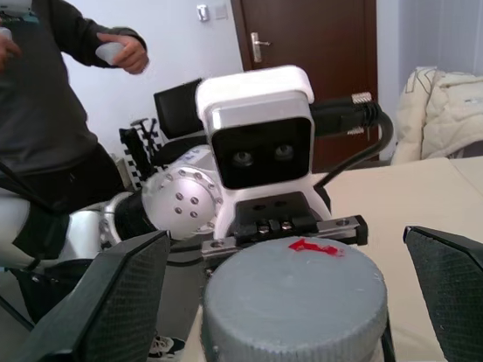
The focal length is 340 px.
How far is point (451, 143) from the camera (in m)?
1.07
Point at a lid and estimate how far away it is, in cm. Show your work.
Location: (296, 305)
Edge pixels: (204, 307), (386, 307)
Span in the image = 386 - 204 = 182 px
Physical span ≈ 4.4 cm
Depth = focal length × physical span / span in the image = 340 × 4.4 / 182 = 8.2 cm
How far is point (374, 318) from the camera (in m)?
0.08
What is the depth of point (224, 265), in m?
0.10
